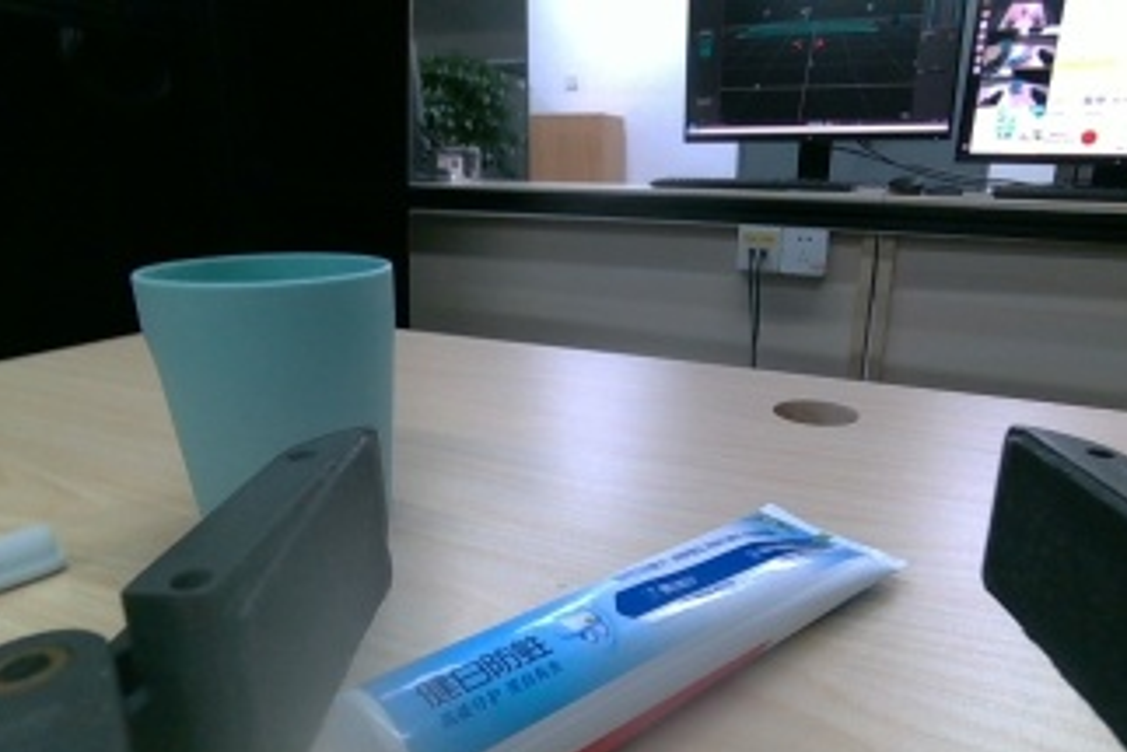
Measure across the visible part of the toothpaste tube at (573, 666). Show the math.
Real size ≈ 3.7 cm
Edge pixels: (546, 603), (611, 750)
Size in pixels = sqrt((611 - 546)^2 + (750 - 603)^2) = 161 px
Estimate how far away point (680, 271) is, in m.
1.54
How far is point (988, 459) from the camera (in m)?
0.38
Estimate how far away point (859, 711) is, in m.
0.20
